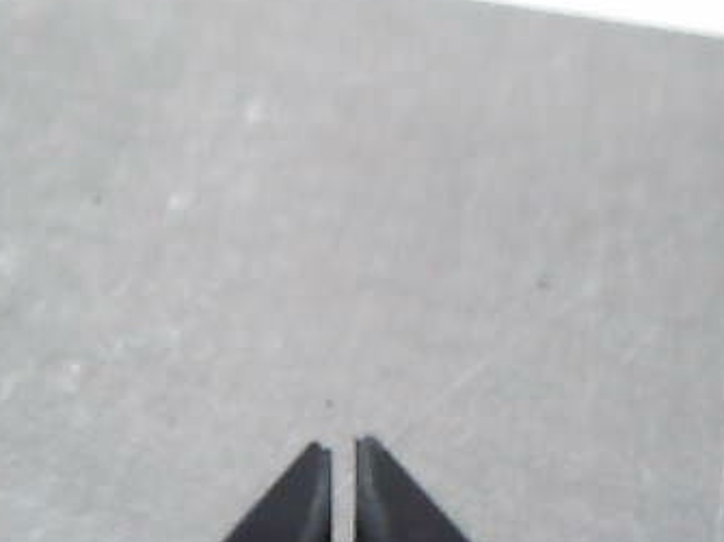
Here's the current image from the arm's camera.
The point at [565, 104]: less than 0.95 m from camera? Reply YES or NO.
YES
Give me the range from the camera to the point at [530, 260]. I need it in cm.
48.7 cm
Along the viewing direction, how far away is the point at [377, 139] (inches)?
21.7 in
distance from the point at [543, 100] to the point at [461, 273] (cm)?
17.3 cm
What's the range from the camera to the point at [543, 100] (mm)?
597 mm
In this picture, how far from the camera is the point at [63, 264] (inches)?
17.8 in
